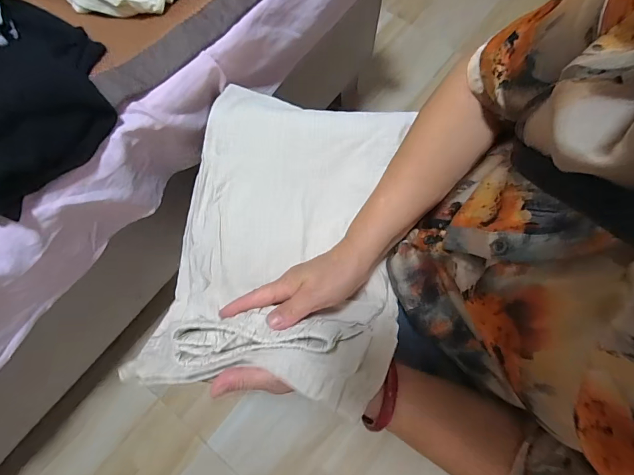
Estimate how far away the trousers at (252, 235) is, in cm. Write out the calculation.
Endpoints: (237, 85), (189, 383)
Actual size ≈ 33.7 cm
Size in the image = √((237 − 189)² + (383 − 85)²) = 302 px
Focal length ≈ 370 px
Depth = focal length × actual size / size in the image = 370 × 33.7 / 302 = 41.3 cm
